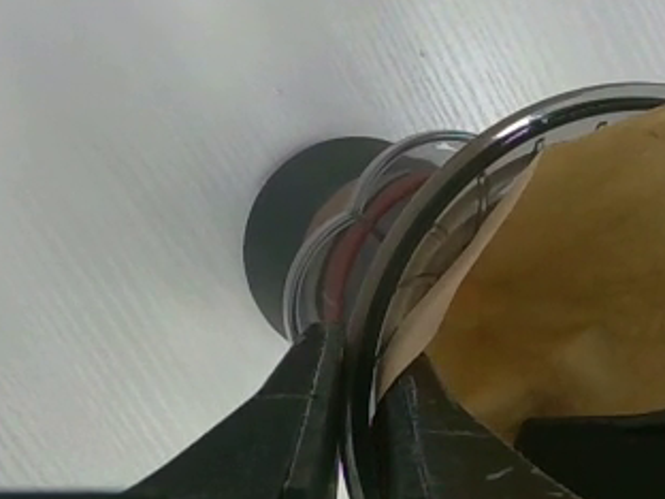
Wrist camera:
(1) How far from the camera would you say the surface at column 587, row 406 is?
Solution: approximately 18.1 centimetres
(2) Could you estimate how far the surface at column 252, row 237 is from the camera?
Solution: approximately 33.2 centimetres
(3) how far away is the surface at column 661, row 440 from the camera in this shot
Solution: approximately 16.8 centimetres
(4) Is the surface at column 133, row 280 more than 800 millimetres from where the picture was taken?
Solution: no
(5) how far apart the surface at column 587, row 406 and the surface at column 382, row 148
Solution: approximately 17.7 centimetres
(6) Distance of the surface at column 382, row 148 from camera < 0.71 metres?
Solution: yes
